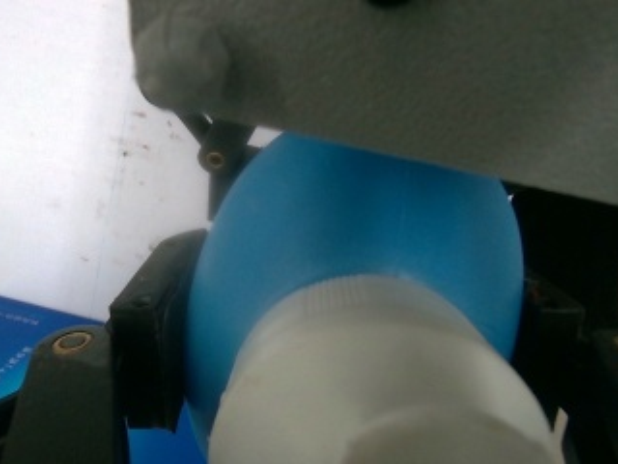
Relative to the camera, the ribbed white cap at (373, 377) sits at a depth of 4.7 centimetres.
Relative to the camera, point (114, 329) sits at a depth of 6.9 centimetres.
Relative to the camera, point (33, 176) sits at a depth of 31.4 centimetres.
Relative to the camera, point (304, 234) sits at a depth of 6.8 centimetres.
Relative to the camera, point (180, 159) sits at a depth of 31.6 centimetres.
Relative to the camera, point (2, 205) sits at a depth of 31.8 centimetres.
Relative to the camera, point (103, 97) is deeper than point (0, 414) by 24.3 centimetres.
